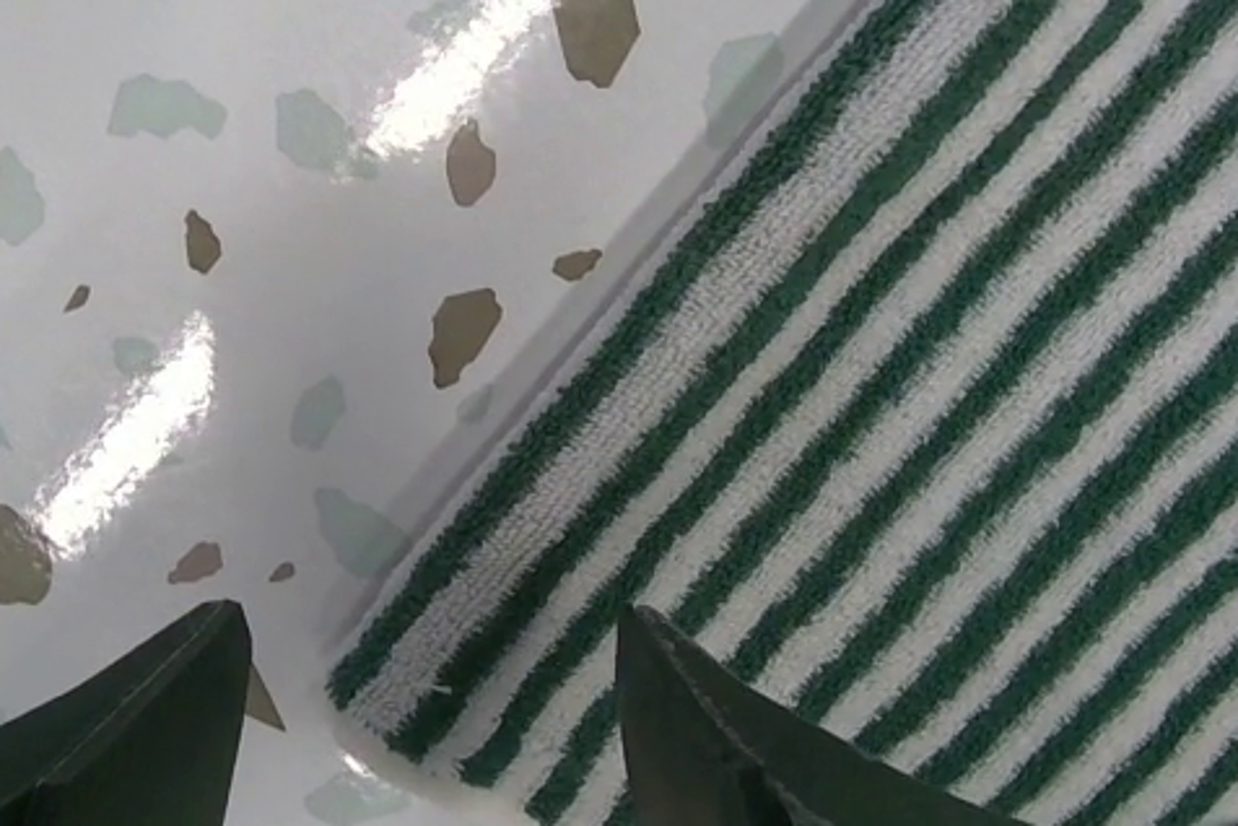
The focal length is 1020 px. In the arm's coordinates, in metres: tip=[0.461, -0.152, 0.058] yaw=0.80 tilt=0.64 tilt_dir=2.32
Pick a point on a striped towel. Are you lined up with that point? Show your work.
Striped towel: pixel (930, 432)
Where the gripper would land, going straight down: (428, 540)
Offset right in the image ≈ 0.096 m
Offset up in the image ≈ 0.020 m
Image right, in the arm's axes = (cos(yaw), sin(yaw)) = (cos(0.80), sin(0.80)) = (0.697, 0.717)
Image up, in the arm's axes = (-sin(yaw), cos(yaw)) = (-0.717, 0.697)
Move = offset right × image right + offset up × image up = 0.096 × (0.697, 0.717) + 0.020 × (-0.717, 0.697) = (0.053, 0.083) m
Goal = tip + move = (0.461, -0.152) + (0.053, 0.083) = (0.514, -0.069) m
Length of the move = √(0.053² + 0.083²) = 0.098 m
Lined up (within 0.02 m)? 0.098 ≥ 0.02, so no
